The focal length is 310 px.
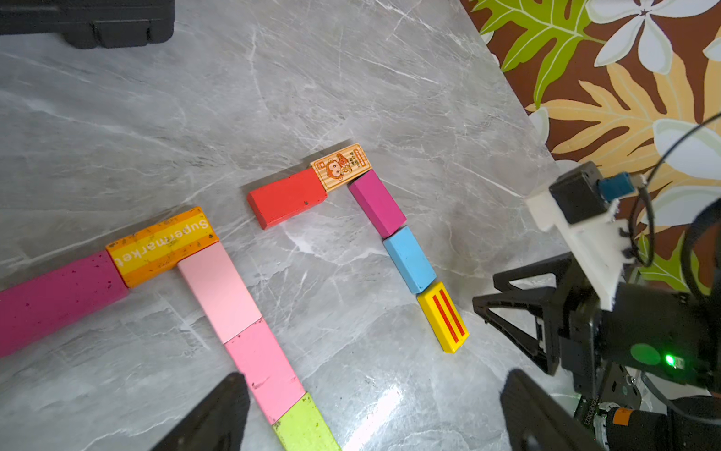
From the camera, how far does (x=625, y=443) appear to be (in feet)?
1.10

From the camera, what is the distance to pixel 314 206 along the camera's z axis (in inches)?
11.27

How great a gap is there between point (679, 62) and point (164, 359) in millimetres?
659

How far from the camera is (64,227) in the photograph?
203 mm

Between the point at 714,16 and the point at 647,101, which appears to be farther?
the point at 647,101

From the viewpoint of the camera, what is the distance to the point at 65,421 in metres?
0.18

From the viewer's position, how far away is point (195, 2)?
11.27 inches

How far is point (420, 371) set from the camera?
289 millimetres

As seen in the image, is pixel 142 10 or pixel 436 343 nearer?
pixel 142 10

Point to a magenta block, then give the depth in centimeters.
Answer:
(377, 203), 30.1 centimeters

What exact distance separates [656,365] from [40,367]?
0.38 m

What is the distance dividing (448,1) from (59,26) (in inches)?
19.95

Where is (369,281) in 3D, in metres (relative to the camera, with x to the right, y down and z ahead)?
(0.009, 0.048, 0.291)

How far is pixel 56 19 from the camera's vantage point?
0.20 meters

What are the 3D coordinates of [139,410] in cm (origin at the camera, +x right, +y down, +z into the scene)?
(-13.3, 10.5, 19.6)

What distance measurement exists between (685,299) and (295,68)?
0.37 m

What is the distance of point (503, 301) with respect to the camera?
0.27 meters
